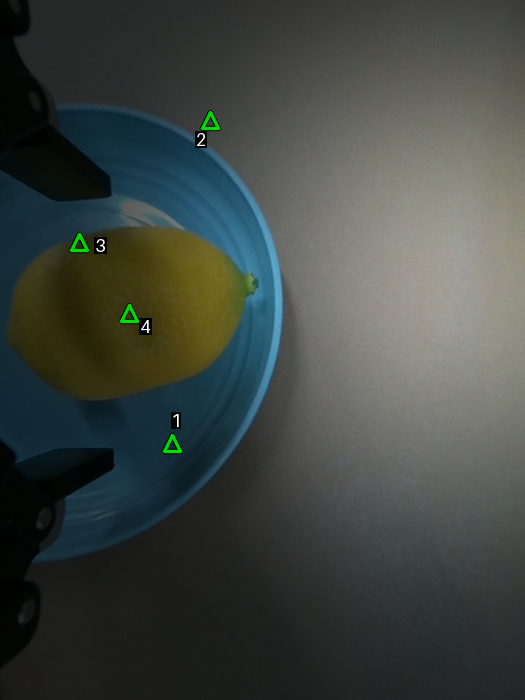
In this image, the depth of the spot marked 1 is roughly 6.9 inches.
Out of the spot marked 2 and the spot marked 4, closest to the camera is the spot marked 4.
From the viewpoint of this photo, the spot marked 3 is 5.4 inches away.
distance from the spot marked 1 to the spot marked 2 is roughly 6.4 inches
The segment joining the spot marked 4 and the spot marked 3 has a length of 1.2 inches.
